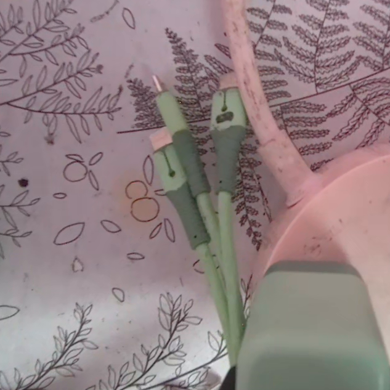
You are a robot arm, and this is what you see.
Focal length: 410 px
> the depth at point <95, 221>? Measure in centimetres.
14.9
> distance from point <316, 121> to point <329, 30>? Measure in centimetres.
2.9
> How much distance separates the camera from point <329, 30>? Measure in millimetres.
126
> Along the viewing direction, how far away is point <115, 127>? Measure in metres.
0.143
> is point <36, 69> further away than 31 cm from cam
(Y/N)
N
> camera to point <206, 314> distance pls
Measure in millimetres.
148
